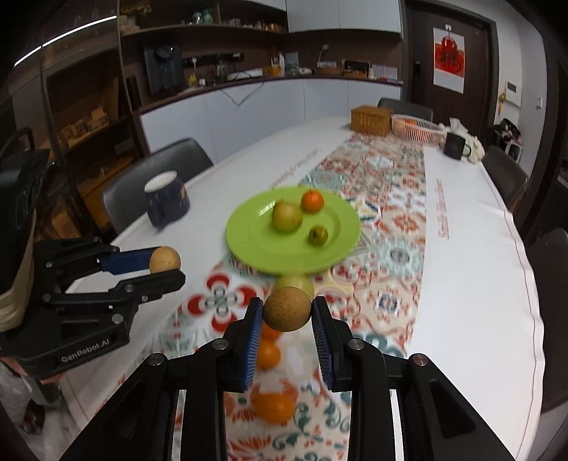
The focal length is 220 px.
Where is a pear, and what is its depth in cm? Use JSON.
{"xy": [287, 217], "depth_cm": 33.2}
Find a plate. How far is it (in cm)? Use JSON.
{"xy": [256, 241], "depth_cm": 34.6}
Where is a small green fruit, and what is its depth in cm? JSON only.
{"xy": [318, 235], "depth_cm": 31.5}
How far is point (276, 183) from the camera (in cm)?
49.6
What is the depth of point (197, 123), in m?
0.99
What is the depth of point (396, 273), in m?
0.29
